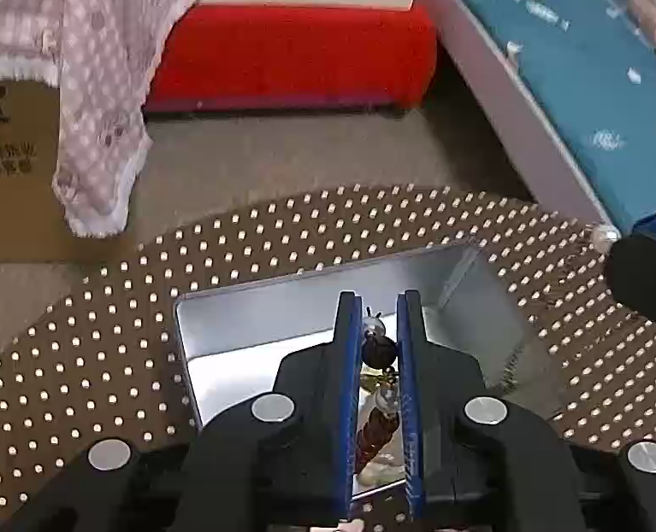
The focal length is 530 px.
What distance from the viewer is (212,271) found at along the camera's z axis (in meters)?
0.294

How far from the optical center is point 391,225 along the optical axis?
1.090 feet

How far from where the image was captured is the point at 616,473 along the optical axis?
0.068 m

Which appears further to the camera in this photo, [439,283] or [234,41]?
[234,41]

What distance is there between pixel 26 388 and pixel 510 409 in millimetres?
243

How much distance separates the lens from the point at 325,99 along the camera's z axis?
133.9cm

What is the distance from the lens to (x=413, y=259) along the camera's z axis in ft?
0.792

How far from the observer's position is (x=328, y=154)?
1.347 m

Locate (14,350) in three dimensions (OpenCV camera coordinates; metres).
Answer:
(-0.166, 0.051, 0.244)

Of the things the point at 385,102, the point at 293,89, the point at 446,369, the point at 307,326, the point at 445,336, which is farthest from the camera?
the point at 385,102

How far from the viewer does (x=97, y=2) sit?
0.546 metres

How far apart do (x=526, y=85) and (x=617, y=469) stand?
3.537 feet

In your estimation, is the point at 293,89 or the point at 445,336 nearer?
the point at 445,336

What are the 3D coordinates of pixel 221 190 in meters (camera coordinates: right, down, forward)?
(-0.252, -0.172, 1.227)

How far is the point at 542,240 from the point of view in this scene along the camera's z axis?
1.135ft

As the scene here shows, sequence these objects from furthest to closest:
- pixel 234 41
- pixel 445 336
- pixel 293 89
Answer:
1. pixel 293 89
2. pixel 234 41
3. pixel 445 336

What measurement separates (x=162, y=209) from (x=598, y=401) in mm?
1057

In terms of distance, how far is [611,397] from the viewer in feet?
0.931

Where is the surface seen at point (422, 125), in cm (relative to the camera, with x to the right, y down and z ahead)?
(27.4, -40.6, 147.8)

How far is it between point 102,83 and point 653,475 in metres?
0.700

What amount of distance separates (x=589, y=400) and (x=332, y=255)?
178mm

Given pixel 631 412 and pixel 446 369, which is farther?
pixel 631 412

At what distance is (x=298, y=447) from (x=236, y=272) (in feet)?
0.726
